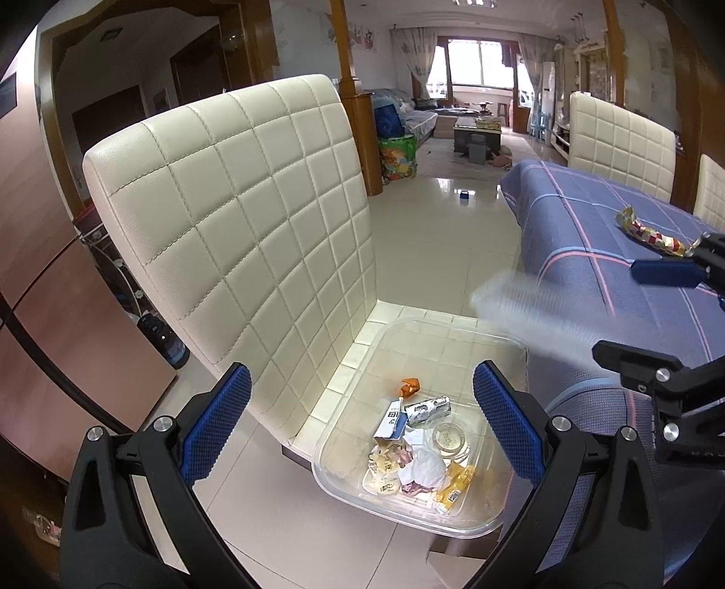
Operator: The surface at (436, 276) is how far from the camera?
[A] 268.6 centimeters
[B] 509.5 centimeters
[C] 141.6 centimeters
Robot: [C] 141.6 centimeters
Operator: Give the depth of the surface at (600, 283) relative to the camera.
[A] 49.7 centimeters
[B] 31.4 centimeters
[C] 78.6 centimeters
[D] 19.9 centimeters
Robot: [D] 19.9 centimeters
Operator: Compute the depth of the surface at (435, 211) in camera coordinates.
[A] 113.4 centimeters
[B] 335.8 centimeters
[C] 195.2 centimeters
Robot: [C] 195.2 centimeters
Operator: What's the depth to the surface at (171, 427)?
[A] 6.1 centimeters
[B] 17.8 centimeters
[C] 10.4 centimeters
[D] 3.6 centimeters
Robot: [A] 6.1 centimeters
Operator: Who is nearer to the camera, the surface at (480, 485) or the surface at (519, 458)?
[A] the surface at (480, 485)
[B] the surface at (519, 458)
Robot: [B] the surface at (519, 458)
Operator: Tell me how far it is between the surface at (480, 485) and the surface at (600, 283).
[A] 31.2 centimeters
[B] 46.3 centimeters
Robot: [A] 31.2 centimeters
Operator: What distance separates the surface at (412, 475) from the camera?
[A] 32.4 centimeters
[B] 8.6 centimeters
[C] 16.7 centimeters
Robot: [A] 32.4 centimeters
